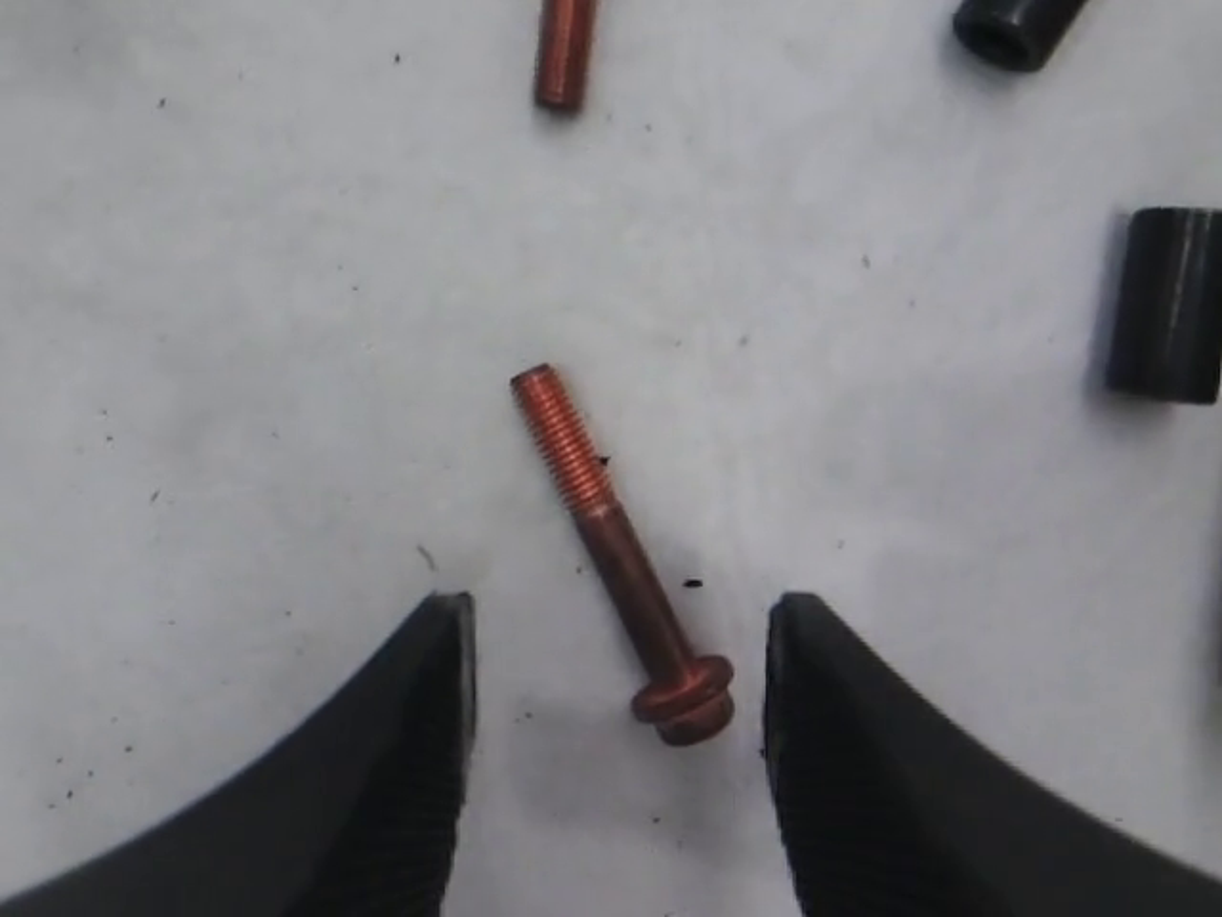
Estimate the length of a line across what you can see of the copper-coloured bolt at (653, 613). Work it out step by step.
Real size ≈ 6.6 cm
Edges: (574, 403), (702, 741)
Size in pixels = sqrt((702 - 574)^2 + (741 - 403)^2) = 361 px
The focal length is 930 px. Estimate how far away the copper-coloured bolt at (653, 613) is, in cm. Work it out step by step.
Depth = focal length * real size / size in pixels = 930 * 6.6 / 361 = 17.0 cm
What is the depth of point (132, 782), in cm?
18.5
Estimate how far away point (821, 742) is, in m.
0.10
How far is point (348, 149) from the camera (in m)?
0.17
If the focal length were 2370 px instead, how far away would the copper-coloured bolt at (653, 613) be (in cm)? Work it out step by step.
Depth = focal length * real size / size in pixels = 2370 * 6.6 / 361 = 43.3 cm
